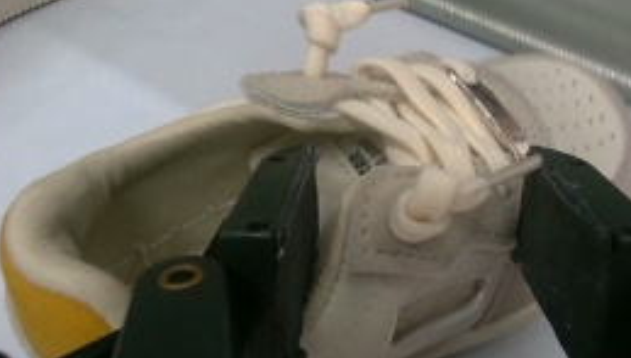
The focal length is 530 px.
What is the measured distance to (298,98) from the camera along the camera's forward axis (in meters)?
0.105

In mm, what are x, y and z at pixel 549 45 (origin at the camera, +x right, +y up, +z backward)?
(89, 51, -191)

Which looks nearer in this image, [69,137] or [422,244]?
[422,244]

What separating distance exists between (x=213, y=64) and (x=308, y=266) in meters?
0.127

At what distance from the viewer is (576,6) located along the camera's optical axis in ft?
0.678

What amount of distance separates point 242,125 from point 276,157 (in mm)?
17

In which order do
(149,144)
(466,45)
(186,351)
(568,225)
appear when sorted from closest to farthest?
(186,351)
(568,225)
(149,144)
(466,45)

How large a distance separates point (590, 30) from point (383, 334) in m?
0.166

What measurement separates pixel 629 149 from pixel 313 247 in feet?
0.267

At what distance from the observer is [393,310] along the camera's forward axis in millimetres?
94

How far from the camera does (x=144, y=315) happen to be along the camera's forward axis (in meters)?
0.063

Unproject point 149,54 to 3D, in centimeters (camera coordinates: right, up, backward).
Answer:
(-6.1, 4.6, -20.2)

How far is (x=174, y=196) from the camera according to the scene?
0.390ft

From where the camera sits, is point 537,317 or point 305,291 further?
point 537,317

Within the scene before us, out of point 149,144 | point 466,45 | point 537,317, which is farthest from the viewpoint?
point 466,45

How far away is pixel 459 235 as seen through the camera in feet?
0.310

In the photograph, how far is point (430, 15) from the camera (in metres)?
0.208

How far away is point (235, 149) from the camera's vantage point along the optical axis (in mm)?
118

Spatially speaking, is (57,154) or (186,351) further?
(57,154)

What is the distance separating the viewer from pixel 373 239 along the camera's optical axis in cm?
8.8

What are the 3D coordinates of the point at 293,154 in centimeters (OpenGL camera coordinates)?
(-0.4, 0.5, -9.9)

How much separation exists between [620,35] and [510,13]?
4.4 cm

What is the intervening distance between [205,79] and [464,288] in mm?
127
